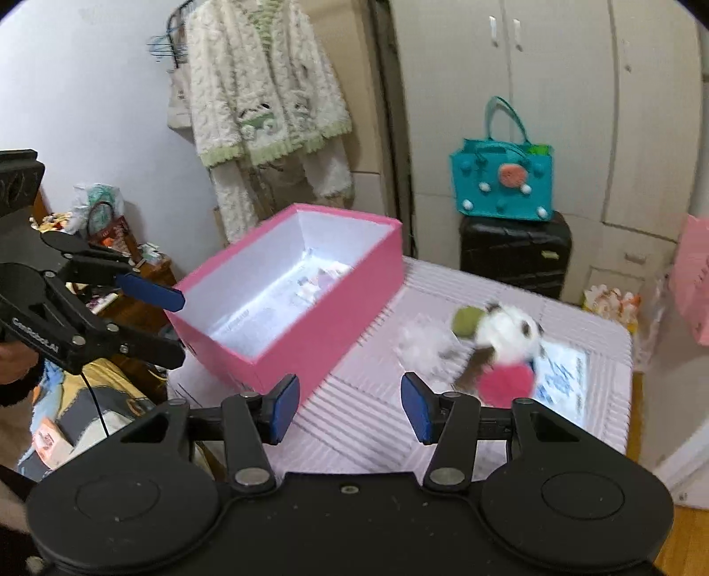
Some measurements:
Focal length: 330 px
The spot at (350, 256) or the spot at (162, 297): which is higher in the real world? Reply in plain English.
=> Of the spot at (350, 256) and the spot at (162, 297), the spot at (162, 297) is higher.
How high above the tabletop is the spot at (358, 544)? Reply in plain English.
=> Relative to the tabletop, the height of the spot at (358, 544) is 24.7 cm.
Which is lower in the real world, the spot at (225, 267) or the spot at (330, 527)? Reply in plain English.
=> The one that's lower is the spot at (225, 267).
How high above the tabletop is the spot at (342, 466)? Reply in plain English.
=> The spot at (342, 466) is 0.0 cm above the tabletop.
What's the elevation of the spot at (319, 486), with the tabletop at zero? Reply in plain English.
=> Relative to the tabletop, the height of the spot at (319, 486) is 24.1 cm.
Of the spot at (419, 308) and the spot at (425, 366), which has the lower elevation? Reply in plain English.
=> Of the spot at (419, 308) and the spot at (425, 366), the spot at (419, 308) is lower.
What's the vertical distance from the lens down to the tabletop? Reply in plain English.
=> The lens's height over the tabletop is 30.4 cm.
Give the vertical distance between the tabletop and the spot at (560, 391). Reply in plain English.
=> The spot at (560, 391) is 1.6 cm above the tabletop.
